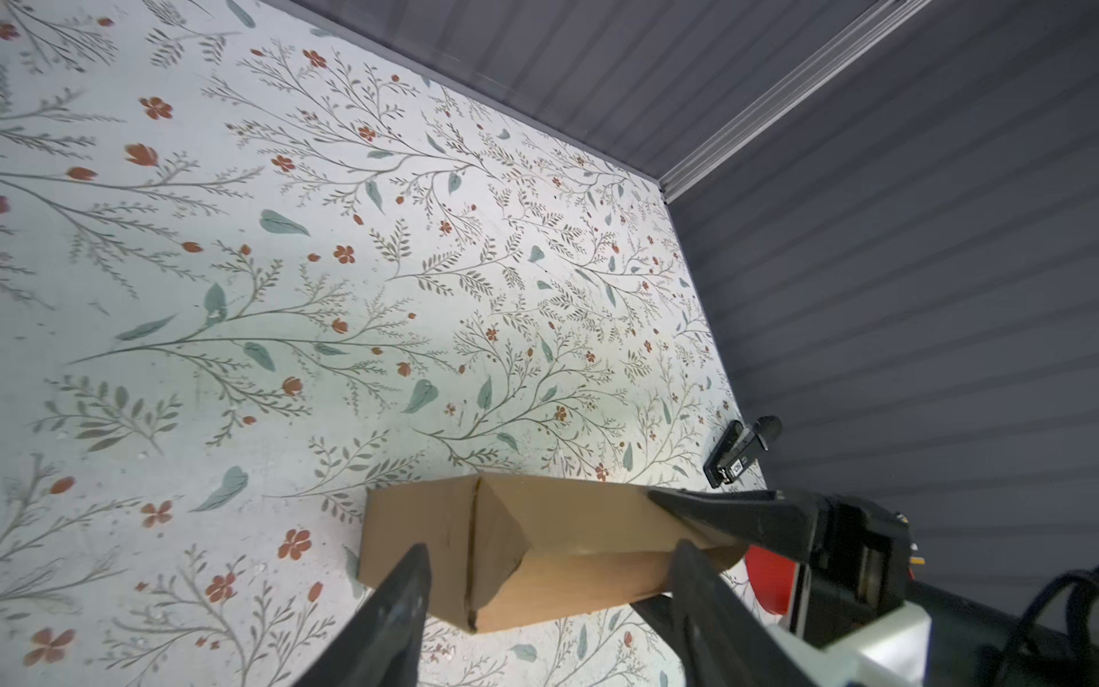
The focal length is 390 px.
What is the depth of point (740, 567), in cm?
51.2
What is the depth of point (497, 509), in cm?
13.9
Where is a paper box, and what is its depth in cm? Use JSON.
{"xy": [540, 547], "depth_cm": 12.5}
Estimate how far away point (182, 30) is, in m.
0.292
